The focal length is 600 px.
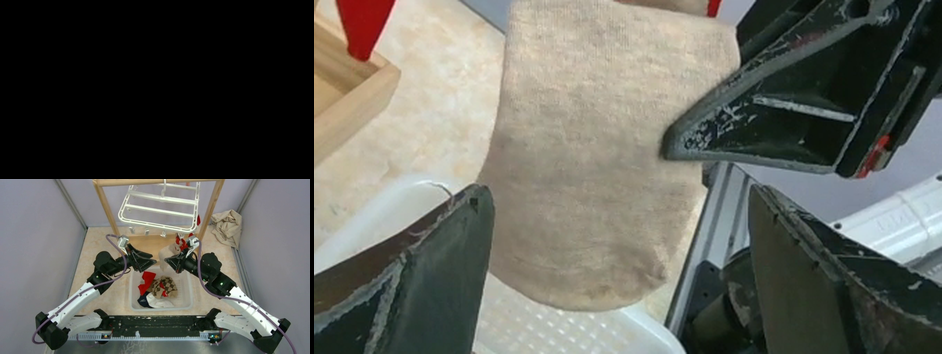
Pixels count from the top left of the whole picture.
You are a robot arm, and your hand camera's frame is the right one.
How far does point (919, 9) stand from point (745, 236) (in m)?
0.600

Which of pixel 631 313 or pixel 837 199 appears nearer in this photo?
pixel 631 313

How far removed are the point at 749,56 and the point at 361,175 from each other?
1.415ft

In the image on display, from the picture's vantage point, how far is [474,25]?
0.745 metres

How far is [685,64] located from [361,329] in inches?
5.43

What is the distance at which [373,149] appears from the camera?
0.552 meters

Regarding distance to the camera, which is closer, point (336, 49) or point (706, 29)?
point (706, 29)

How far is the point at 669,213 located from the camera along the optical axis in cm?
20.6

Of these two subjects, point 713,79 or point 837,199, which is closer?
point 713,79

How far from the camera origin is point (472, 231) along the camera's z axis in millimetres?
131

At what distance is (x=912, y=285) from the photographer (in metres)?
0.087

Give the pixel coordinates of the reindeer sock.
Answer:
(610, 108)

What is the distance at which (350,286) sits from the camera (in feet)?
0.279

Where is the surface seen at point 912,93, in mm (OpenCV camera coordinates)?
(106, -32, 223)

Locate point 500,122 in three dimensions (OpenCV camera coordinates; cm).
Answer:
(-3.9, -1.7, 18.1)

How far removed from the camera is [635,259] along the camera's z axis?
21.0 centimetres

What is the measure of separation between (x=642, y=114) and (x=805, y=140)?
0.260ft

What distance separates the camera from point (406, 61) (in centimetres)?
64.4
